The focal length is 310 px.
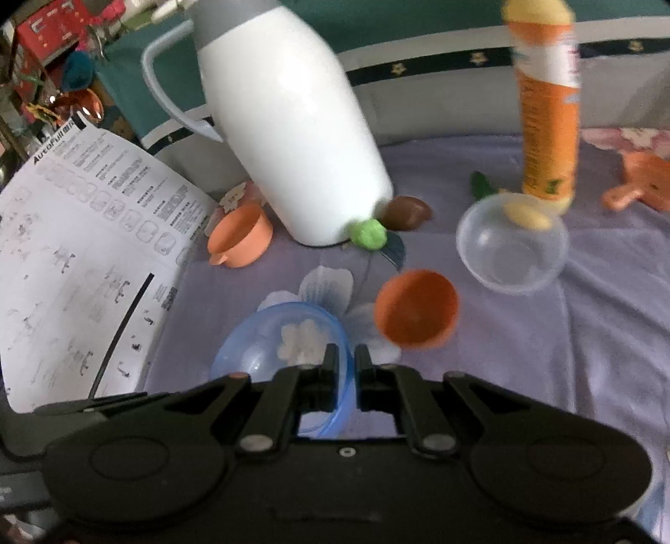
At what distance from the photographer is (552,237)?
0.22 metres

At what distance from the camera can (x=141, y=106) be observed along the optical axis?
0.45m

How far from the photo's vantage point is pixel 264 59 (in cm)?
20.9

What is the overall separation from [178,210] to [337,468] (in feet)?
1.98

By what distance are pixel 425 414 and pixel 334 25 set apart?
35.8cm

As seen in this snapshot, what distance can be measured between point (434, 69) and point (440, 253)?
0.674 feet

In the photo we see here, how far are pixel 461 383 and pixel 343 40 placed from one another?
35.9 cm

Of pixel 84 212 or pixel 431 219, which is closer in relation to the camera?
pixel 431 219

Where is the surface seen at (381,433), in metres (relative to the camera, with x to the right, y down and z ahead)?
(0.026, 0.119, 0.212)

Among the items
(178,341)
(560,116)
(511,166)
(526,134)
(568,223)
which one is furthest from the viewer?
(178,341)

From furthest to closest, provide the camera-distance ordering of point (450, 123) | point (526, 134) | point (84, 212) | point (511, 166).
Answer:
1. point (84, 212)
2. point (450, 123)
3. point (511, 166)
4. point (526, 134)

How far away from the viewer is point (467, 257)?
0.790 ft

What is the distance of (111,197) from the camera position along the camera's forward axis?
44.8 cm

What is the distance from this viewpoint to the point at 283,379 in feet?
0.29

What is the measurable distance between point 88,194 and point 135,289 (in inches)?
8.82

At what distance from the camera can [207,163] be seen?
1.732 ft

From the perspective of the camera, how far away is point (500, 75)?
0.815 ft

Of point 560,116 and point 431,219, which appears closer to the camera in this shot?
point 560,116

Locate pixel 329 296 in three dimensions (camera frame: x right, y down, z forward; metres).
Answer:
(-0.017, 0.022, 0.312)

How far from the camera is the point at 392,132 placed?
0.37 meters

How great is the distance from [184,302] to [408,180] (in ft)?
1.15

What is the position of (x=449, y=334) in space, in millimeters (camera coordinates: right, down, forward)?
(84, 48, 238)
